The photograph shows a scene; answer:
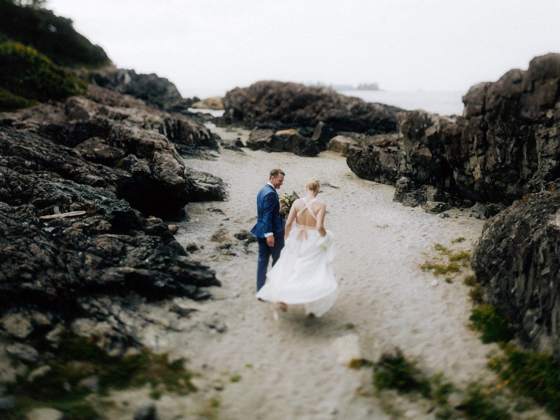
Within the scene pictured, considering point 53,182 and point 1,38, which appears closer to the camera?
point 53,182

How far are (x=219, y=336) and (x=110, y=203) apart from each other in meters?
7.23

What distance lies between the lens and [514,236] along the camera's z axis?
10253mm

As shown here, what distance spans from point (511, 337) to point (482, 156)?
1014 centimetres

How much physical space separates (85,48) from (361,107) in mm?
45129

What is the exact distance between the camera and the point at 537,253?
9002 millimetres

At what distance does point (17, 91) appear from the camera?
3135 cm

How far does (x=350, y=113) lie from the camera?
48.9 m

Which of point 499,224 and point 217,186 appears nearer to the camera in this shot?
point 499,224

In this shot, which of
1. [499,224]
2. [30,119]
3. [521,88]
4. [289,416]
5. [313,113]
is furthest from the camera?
[313,113]

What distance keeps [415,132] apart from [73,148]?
17.9 m

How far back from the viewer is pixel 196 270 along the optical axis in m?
10.8

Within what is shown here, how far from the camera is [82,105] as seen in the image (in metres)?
29.0

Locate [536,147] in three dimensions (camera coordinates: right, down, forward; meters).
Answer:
(9.58, -2.35, 14.19)

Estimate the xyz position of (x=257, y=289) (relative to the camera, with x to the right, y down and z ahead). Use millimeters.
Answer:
(-548, 1940, 9271)

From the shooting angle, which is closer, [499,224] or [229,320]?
[229,320]

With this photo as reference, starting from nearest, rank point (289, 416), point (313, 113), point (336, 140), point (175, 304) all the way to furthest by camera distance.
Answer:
point (289, 416) → point (175, 304) → point (336, 140) → point (313, 113)

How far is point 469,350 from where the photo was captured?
7833mm

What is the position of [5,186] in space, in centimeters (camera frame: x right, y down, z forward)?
(-916, -79, 1257)

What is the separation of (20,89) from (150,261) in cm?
3026

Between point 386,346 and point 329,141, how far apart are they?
31.1 meters

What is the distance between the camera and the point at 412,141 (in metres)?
20.4

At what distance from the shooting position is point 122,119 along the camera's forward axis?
94.9 ft
